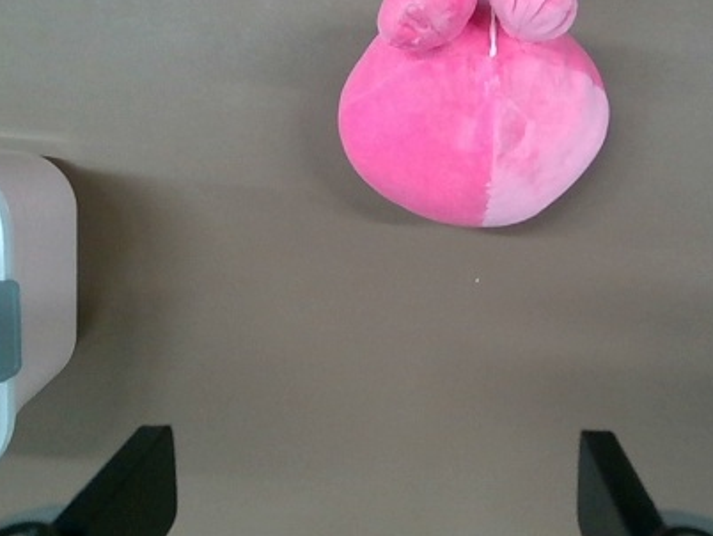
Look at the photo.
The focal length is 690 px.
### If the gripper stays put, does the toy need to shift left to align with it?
yes

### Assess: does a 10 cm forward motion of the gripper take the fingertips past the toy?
no

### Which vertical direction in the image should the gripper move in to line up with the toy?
up

